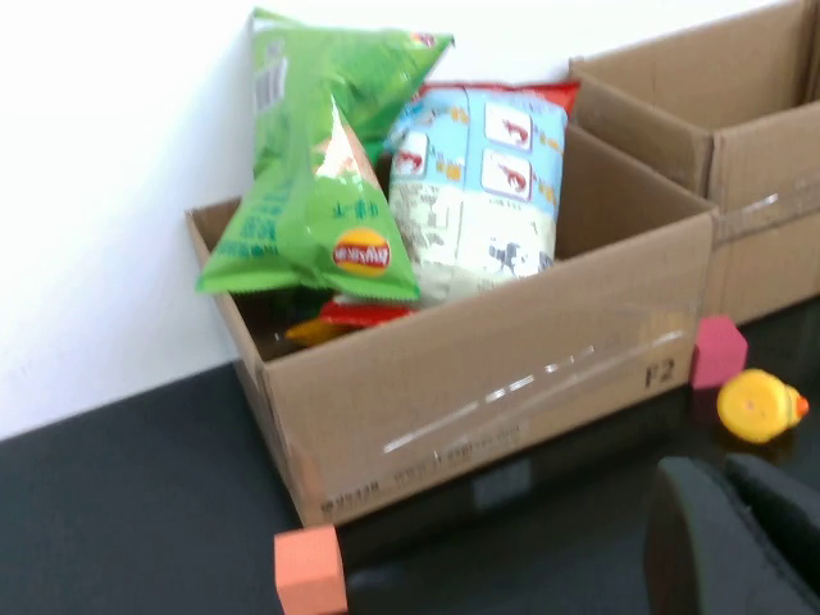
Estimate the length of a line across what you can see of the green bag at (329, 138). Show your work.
Physical size ≈ 15.5 cm
Edge pixels: (308, 286), (345, 30)
Size in pixels = sqrt((345 - 308)^2 + (286 - 30)^2) = 259 px
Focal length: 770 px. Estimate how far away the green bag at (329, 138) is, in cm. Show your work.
Distance = focal length * physical size / size in pixels = 770 * 15.5 / 259 = 46.1 cm
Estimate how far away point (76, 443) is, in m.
0.608
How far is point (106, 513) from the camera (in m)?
0.547
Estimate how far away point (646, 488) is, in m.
0.519
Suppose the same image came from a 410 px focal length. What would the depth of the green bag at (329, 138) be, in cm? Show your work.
Distance = focal length * physical size / size in pixels = 410 * 15.5 / 259 = 24.5 cm
